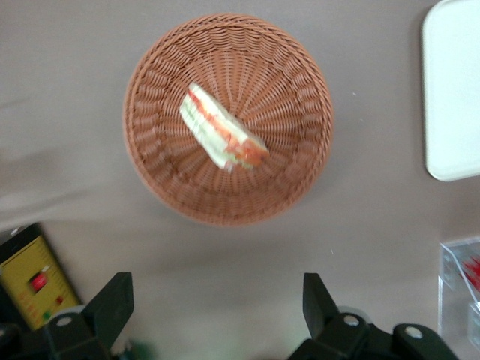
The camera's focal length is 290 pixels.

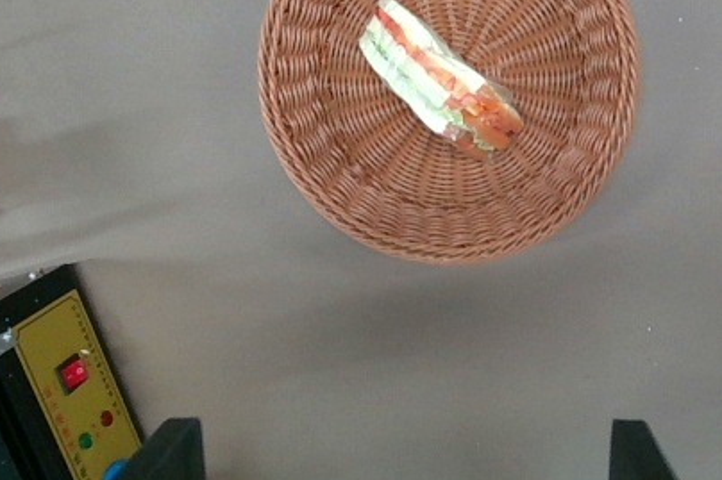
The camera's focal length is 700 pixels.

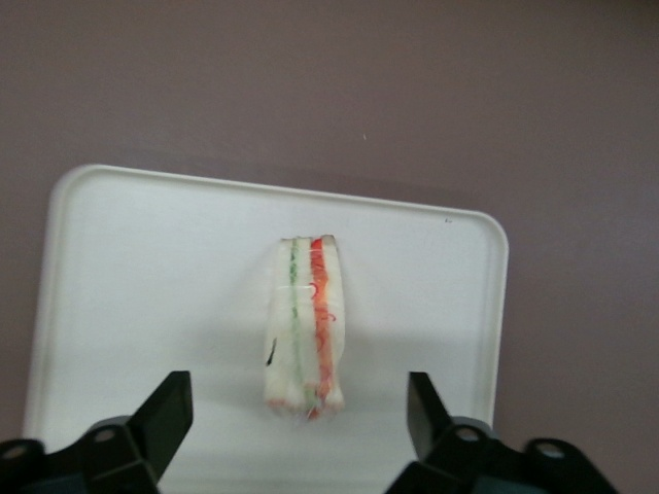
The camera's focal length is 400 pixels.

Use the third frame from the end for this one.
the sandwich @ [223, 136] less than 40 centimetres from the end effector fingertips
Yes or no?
Yes
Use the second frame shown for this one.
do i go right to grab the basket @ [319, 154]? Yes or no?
No
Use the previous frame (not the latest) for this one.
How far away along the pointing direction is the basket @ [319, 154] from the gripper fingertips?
41.7 centimetres
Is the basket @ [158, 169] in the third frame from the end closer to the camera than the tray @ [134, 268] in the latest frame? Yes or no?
No
